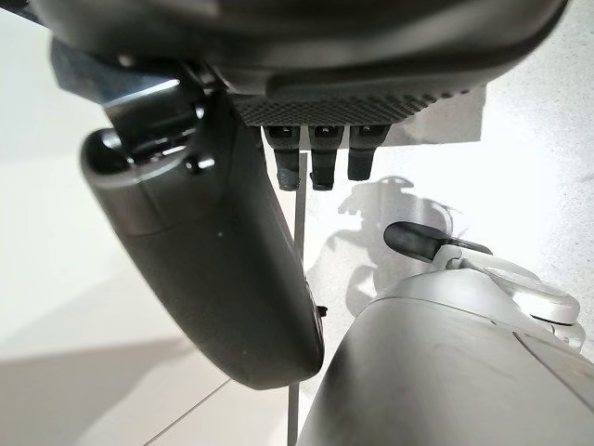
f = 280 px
estimated 3D distance, the surface at (x=317, y=115) to the surface at (x=225, y=347):
7.2 cm
estimated 3D distance, the surface at (x=341, y=77) to the surface at (x=285, y=296):
5.1 cm
estimated 3D distance, the surface at (x=85, y=304) to the surface at (x=432, y=187):
65.1 cm
viewer distance to the surface at (x=285, y=296):
7.1 cm
relative depth the surface at (x=492, y=240) wrt the surface at (x=85, y=304):
32.1 cm
the surface at (x=341, y=77) or the surface at (x=432, y=187) in front:
the surface at (x=341, y=77)
